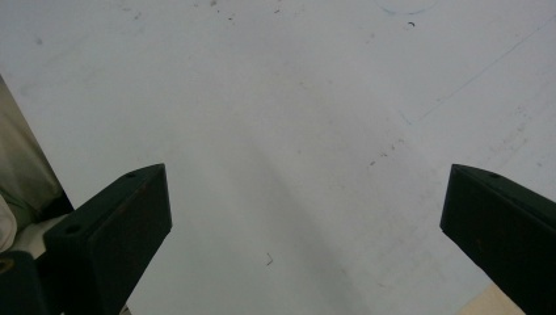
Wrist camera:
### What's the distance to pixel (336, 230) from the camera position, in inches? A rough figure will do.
I'd say 8in.

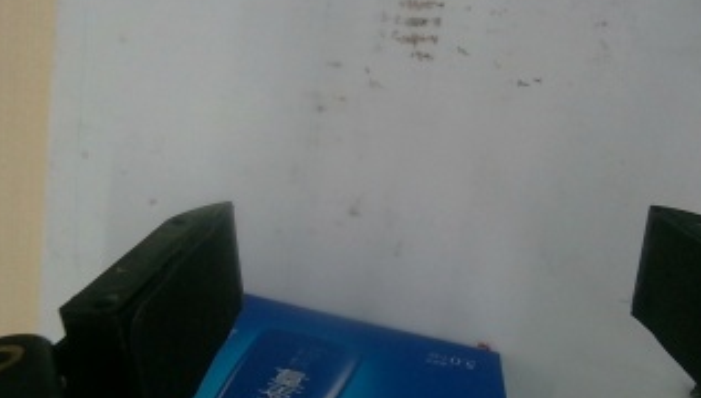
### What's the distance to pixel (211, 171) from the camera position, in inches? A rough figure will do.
I'd say 14in.

